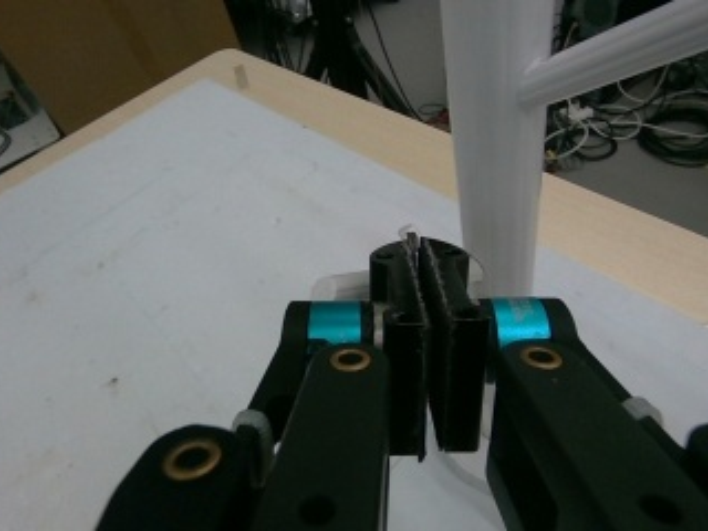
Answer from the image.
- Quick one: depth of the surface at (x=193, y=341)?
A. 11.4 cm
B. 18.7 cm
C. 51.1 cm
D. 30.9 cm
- D. 30.9 cm
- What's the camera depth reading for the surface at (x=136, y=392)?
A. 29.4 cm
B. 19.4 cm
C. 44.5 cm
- A. 29.4 cm
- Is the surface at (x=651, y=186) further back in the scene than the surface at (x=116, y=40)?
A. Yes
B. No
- B. No
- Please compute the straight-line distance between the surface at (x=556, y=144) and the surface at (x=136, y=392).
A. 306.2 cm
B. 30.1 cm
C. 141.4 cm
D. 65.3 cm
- C. 141.4 cm
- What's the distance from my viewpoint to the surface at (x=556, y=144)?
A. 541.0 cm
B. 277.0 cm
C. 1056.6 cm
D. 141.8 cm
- D. 141.8 cm
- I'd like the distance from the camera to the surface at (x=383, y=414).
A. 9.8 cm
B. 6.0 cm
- B. 6.0 cm
